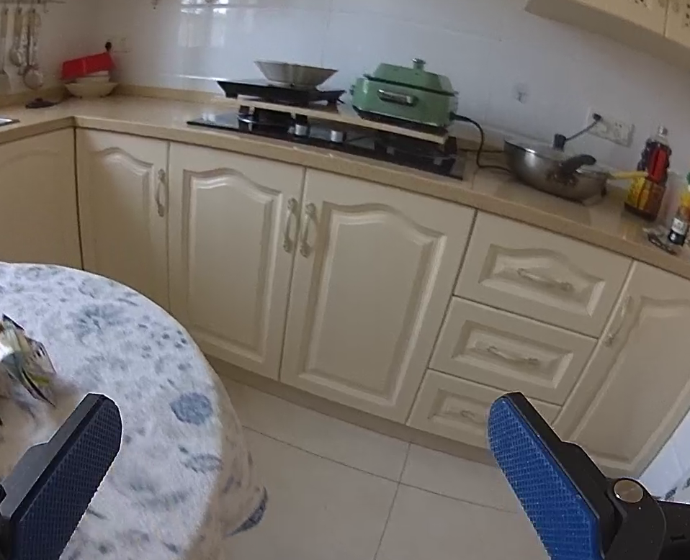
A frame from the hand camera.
Q: Can you tell how far the point at [586, 212] is from the camera? Report lengths in centimetres. Digits only.
A: 93.1
Q: Range to the point at [242, 74]? Report lengths in centimetres. Digits only.
A: 143.9
Q: i need the depth for the point at [334, 333]
Report lengths in centimetres. Digits only.
A: 112.3
Q: Please report the distance between the lens and the point at [159, 222]. Report lengths in centimetres. Digits only.
A: 114.4
